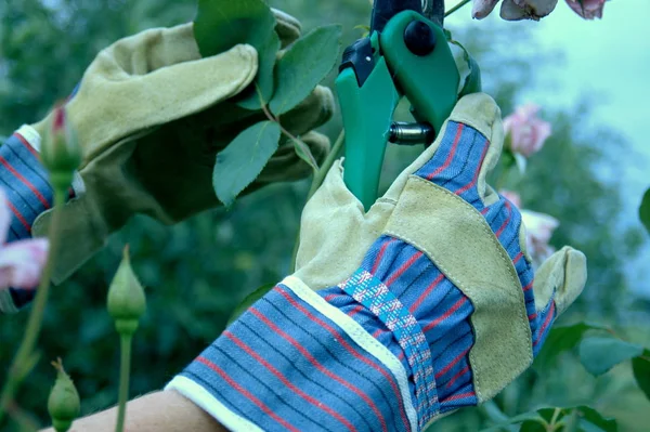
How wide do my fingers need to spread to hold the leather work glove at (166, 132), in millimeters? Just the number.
107

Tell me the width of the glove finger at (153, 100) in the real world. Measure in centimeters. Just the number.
2.7

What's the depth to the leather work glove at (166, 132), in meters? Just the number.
0.737

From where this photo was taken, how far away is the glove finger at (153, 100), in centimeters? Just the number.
69.4

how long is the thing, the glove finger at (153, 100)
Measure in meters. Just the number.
0.103

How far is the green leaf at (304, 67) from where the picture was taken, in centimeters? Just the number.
66.5

